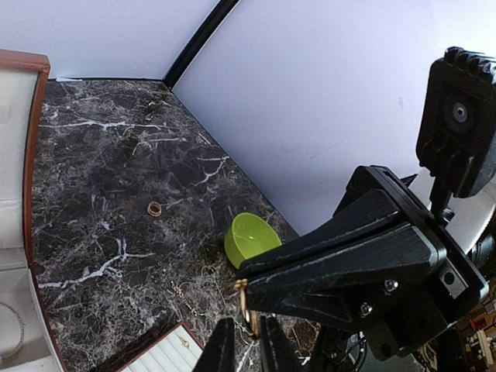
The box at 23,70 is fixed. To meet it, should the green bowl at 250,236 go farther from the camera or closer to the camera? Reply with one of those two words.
Closer.
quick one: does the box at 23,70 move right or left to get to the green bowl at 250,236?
Right.
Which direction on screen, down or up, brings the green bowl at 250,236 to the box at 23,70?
Up.
